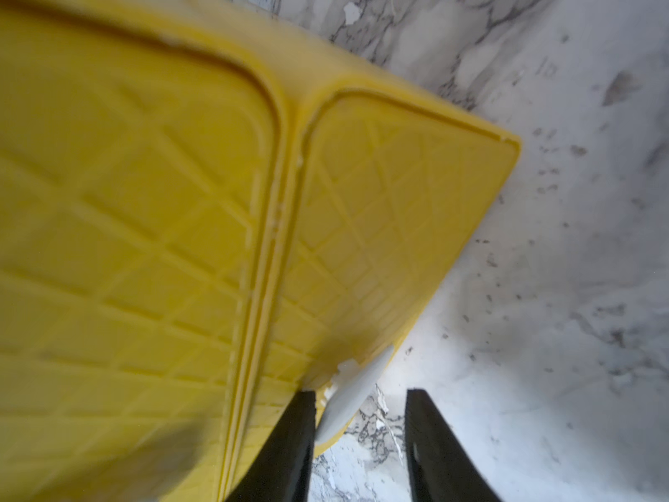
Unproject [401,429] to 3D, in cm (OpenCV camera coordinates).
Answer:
(3.4, 8.2, 13.7)

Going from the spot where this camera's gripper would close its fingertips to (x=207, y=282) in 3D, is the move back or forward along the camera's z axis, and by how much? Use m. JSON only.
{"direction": "back", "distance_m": 0.046}

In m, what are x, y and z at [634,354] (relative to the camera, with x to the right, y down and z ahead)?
(0.077, 0.025, 0.067)

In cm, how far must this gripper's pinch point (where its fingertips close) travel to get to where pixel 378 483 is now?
9.7

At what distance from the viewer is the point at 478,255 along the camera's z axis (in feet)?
0.32

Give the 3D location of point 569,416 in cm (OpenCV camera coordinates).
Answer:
(7.1, 4.7, 8.0)

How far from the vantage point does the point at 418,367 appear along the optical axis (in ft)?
0.41

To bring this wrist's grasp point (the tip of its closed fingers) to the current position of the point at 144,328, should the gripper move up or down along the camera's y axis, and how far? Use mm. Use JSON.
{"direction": "up", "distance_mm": 39}

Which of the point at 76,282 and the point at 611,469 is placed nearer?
the point at 76,282

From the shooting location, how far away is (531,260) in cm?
8.3

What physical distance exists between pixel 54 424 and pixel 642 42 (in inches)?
5.37

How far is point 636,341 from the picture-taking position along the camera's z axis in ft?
0.22

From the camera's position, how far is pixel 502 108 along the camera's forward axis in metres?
0.09

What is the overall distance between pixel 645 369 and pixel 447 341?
0.183 feet

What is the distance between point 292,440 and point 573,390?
8.2 centimetres

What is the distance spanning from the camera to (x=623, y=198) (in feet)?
0.21

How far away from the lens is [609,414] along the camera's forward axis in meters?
0.07

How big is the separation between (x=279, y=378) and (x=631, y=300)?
0.09 metres

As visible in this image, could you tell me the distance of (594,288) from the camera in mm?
72

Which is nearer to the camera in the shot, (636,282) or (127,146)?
(127,146)

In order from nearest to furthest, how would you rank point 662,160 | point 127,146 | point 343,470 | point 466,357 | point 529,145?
1. point 127,146
2. point 662,160
3. point 529,145
4. point 466,357
5. point 343,470

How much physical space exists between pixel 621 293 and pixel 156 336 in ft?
0.35

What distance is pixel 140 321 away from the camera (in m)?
0.05

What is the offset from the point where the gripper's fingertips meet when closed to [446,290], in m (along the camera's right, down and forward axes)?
(0.037, -0.035, 0.012)

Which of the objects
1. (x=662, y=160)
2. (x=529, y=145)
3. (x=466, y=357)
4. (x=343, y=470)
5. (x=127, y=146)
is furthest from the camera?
(x=343, y=470)

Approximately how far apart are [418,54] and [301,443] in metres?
0.13

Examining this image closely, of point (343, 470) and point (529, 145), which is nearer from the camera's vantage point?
point (529, 145)
